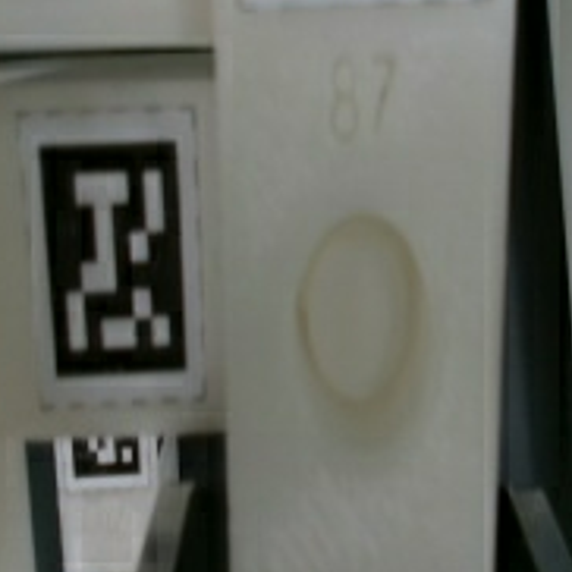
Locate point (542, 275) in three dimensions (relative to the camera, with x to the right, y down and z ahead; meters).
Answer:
(0.093, -0.002, 0.176)

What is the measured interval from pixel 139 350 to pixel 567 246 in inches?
6.07

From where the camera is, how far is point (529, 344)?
0.590 feet

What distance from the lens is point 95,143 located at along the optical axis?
0.079 m

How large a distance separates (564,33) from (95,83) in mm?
143

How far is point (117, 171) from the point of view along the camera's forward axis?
7.9 cm

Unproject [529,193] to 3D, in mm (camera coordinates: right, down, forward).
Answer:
(86, -18, 171)

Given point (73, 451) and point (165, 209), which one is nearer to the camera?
point (165, 209)

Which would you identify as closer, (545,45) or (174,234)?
(174,234)

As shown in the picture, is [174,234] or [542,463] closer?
[174,234]

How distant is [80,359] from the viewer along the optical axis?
0.083m

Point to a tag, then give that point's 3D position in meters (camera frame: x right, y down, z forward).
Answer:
(114, 240), at (-0.027, -0.004, 0.081)

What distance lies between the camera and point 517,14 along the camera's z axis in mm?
162

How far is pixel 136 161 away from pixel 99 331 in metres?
0.017

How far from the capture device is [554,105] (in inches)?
6.54

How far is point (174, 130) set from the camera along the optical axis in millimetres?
78

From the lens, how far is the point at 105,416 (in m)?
0.085

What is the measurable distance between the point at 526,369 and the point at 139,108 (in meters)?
0.156
